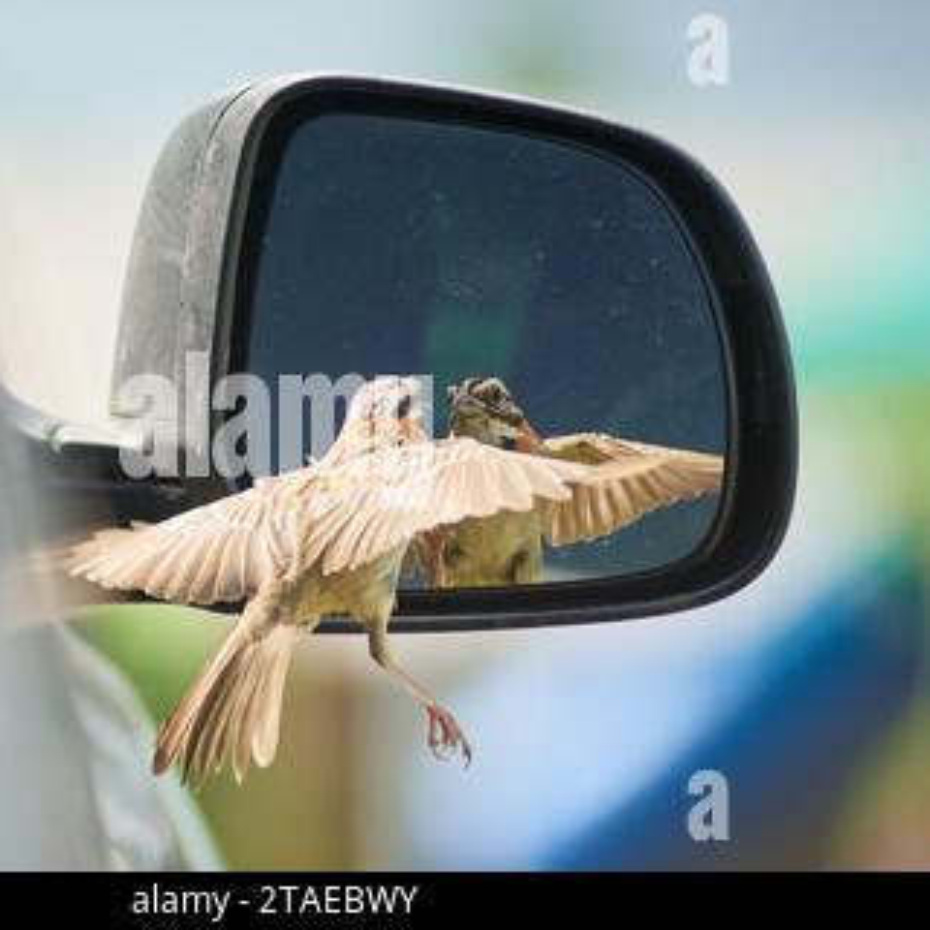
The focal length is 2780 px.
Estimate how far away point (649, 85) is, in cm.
101.6
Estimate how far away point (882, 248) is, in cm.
105.7
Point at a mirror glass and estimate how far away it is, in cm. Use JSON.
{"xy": [495, 326], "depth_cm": 88.7}
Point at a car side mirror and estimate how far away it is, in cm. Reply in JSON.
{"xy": [480, 315], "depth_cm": 88.2}
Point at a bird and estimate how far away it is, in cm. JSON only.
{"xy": [309, 568], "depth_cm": 84.4}
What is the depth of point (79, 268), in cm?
90.4
